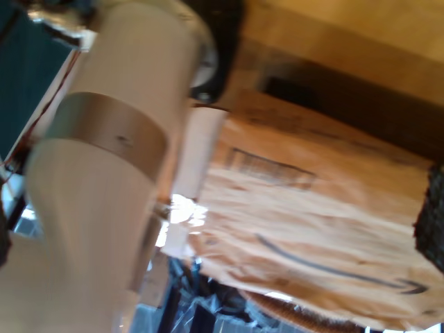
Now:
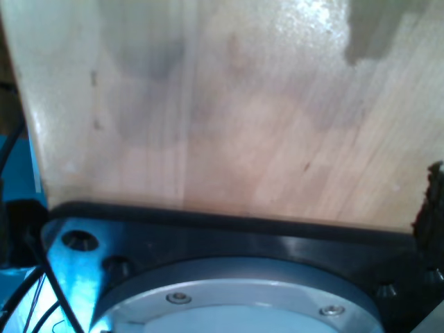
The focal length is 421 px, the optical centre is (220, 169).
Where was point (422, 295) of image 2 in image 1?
[237, 20]
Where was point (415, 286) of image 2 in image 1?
[233, 13]
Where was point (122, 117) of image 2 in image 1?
out of view
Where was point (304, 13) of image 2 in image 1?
out of view
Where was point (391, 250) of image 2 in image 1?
out of view
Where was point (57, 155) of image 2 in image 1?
out of view
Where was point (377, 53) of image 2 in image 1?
out of view
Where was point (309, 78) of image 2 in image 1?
out of view
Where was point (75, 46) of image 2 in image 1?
out of view
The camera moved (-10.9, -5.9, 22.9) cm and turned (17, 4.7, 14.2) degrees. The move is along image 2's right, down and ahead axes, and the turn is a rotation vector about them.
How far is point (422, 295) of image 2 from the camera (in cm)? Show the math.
Match in image 1: (237, 20)
Lens distortion: small
Corrected for the turn = (237, 20) rotated by (-17, -4.7, -14.2) degrees = (182, 154)
Disparity in x = 182 − 422 = -240 px
Pixels from centre = 182 − 220 = -38 px
Depth = (focal length × move right − pixels from centre × move ahead) / disparity = (421 × (-10.9) − (-38) × 22.9) / (-240) = (-4588.9 − (-870.2)) / (-240) = -3718.7 / (-240) = 15.5 cm
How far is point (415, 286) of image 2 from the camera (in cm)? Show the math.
Match in image 1: (233, 13)
Lens distortion: small
Corrected for the turn = (233, 13) rotated by (-17, -4.7, -14.2) degrees = (177, 149)
Disparity in x = 177 − 415 = -238 px
Pixels from centre = 177 − 220 = -43 px
Depth = (focal length × move right − pixels from centre × move ahead) / disparity = (421 × (-10.9) − (-43) × 22.9) / (-238) = (-4588.9 − (-984.7)) / (-238) = -3604.2 / (-238) = 15.1 cm
